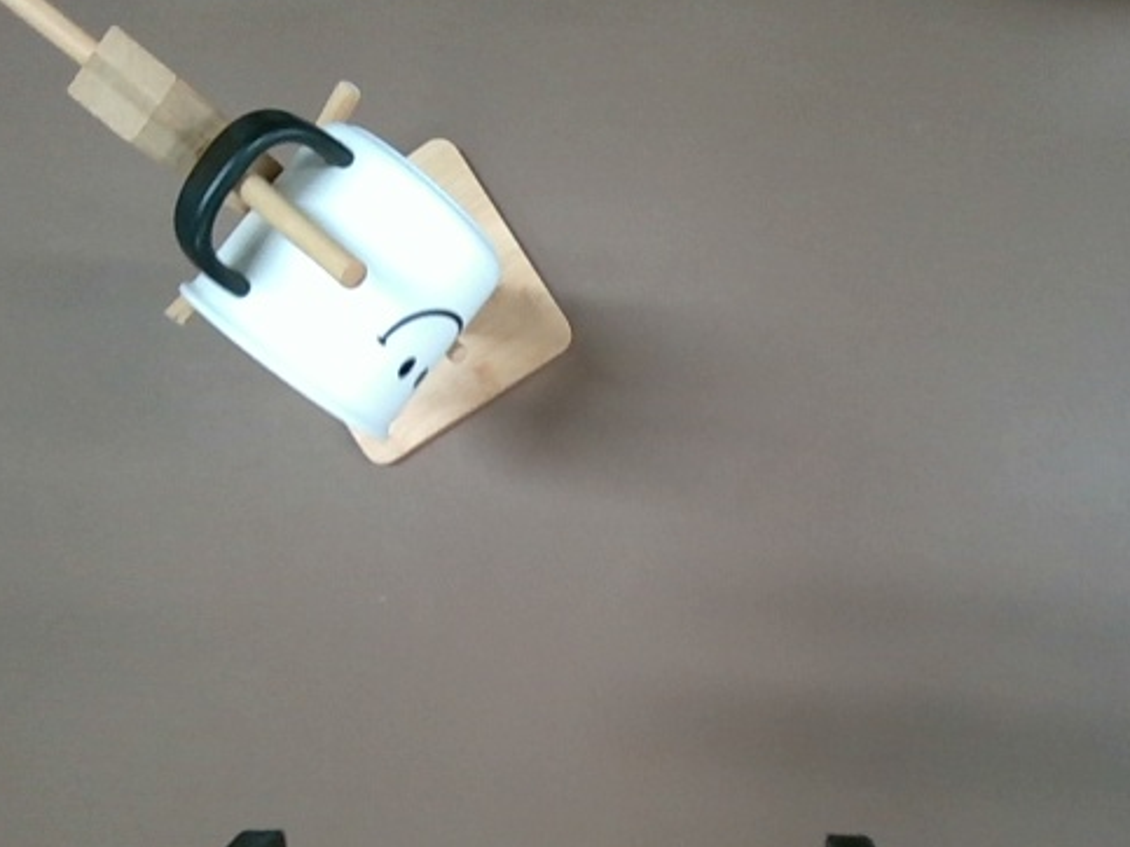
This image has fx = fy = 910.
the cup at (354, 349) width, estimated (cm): 10.5
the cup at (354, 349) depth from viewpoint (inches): 12.8
